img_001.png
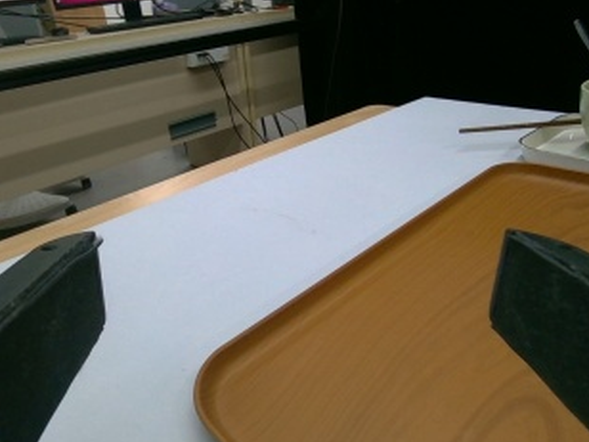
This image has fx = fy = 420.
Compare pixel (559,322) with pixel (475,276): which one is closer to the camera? Pixel (559,322)
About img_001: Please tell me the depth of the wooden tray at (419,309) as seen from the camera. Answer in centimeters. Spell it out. Twenty-six centimetres
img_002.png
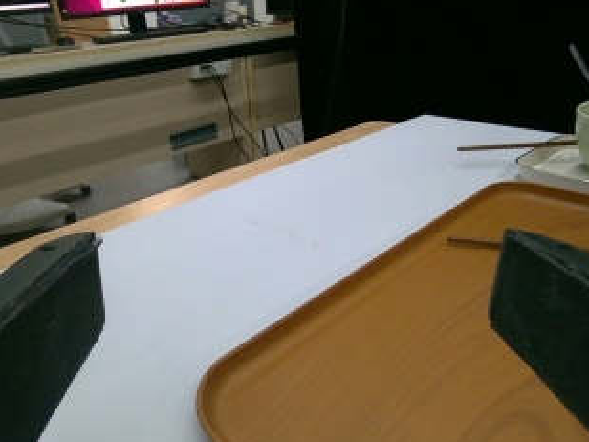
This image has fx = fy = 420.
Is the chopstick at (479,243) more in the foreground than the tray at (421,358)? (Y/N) N
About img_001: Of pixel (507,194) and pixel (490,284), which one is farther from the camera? Pixel (507,194)
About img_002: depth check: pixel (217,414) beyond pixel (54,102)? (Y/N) N
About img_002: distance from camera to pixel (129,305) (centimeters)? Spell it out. Twenty-nine centimetres
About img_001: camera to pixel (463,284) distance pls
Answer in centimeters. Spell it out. Twenty-eight centimetres
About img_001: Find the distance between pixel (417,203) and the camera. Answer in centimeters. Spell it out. Thirty-eight centimetres
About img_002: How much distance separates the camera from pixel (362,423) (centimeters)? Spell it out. Twenty centimetres
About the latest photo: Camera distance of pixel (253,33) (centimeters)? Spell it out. One hundred thirty-nine centimetres
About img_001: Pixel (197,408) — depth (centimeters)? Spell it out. Nineteen centimetres
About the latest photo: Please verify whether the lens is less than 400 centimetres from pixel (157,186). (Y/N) Y
